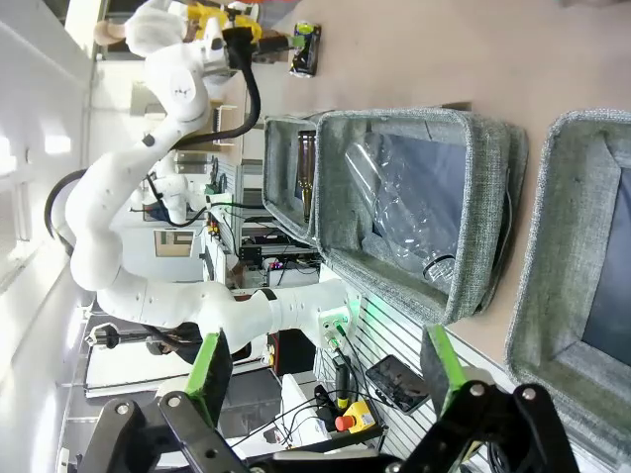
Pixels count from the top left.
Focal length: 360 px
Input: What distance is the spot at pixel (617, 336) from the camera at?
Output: 22.6 cm
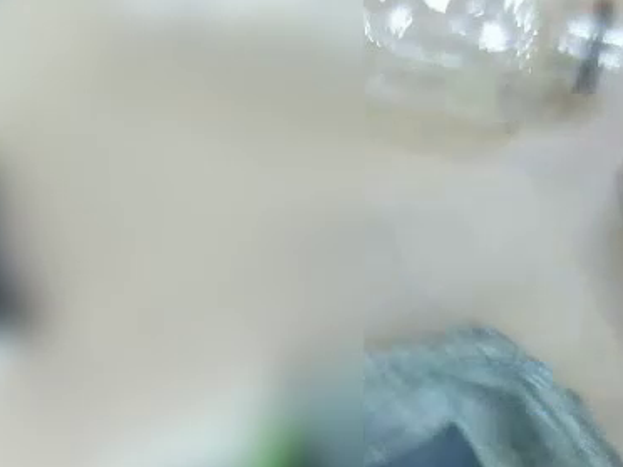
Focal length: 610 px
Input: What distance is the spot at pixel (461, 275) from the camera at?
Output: 25.7 cm
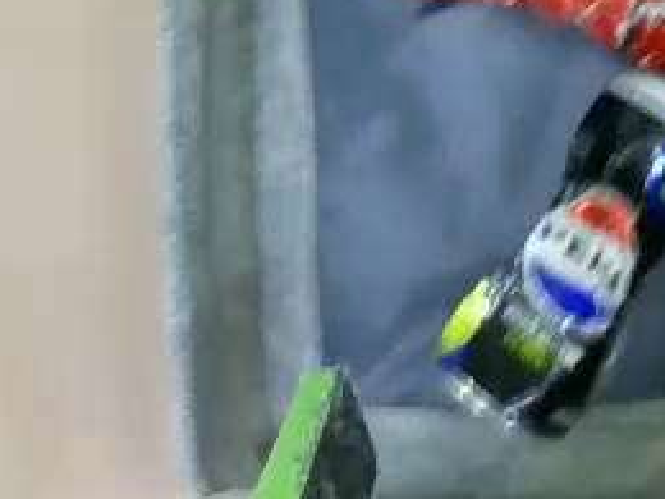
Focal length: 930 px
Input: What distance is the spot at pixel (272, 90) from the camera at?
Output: 37.6 cm
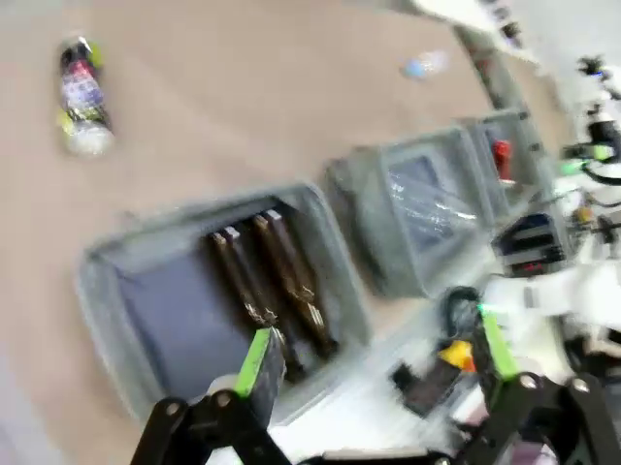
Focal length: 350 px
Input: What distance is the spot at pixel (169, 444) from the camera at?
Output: 7.8 cm
